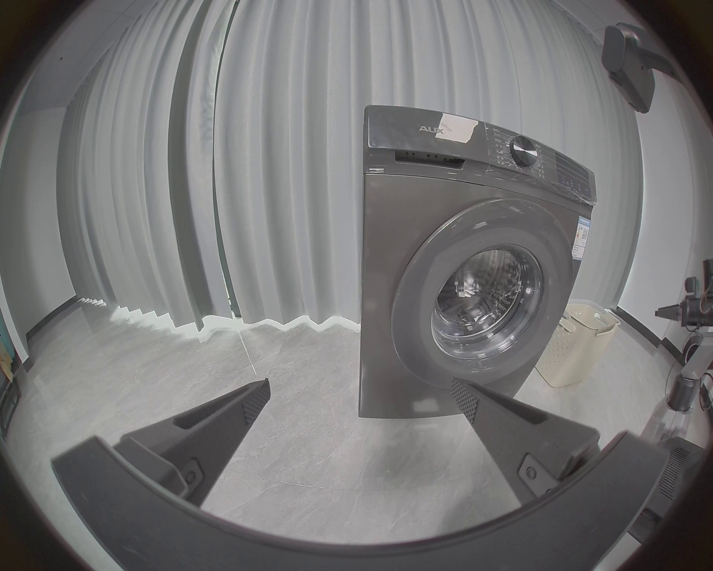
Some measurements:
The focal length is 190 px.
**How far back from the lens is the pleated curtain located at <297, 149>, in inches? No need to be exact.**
28 in.

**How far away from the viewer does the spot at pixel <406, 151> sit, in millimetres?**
264 mm.

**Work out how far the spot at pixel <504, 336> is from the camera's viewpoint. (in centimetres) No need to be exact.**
44 cm.

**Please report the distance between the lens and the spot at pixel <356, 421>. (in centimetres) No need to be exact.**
58 cm.

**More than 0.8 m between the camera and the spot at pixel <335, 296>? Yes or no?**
Yes.

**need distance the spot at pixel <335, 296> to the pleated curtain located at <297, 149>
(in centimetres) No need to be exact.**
74 cm.

